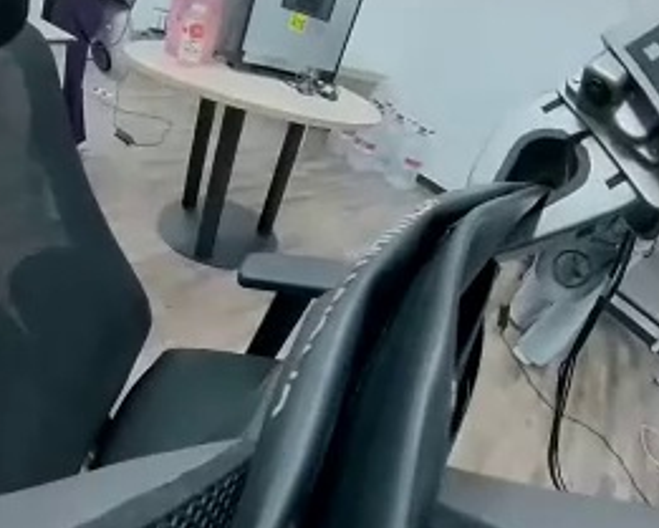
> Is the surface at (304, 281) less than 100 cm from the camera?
yes
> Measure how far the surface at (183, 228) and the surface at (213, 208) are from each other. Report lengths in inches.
12.0 in
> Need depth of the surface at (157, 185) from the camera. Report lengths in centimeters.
187.8 cm
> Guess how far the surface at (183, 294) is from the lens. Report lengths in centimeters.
136.6 cm
